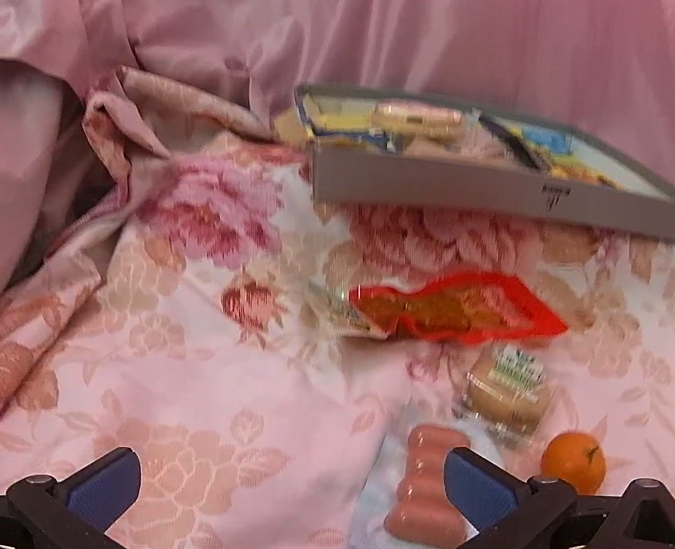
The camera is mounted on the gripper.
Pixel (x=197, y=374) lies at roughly 9.5 inches from the camera.
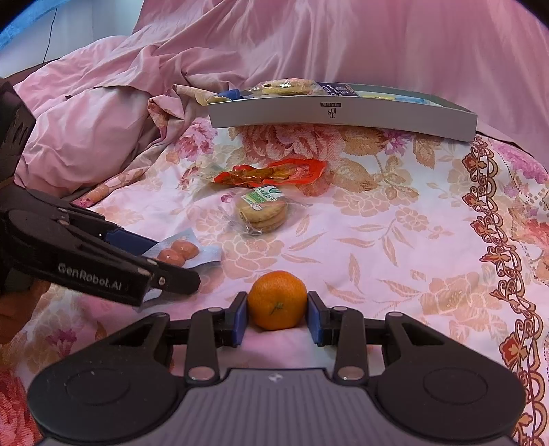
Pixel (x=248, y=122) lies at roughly 12.0 inches from the camera.
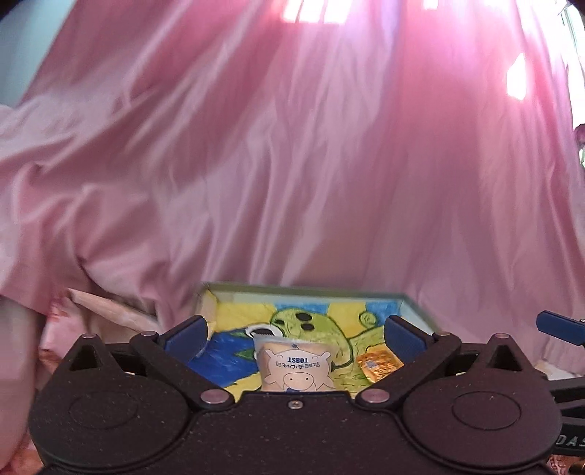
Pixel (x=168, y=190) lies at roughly 17.4 inches from the camera.
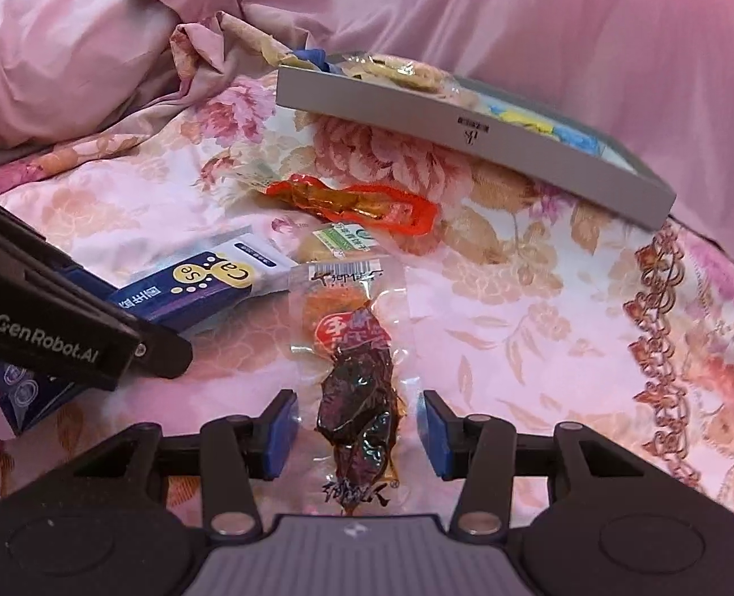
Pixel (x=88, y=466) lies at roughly 2.5 inches from the camera.
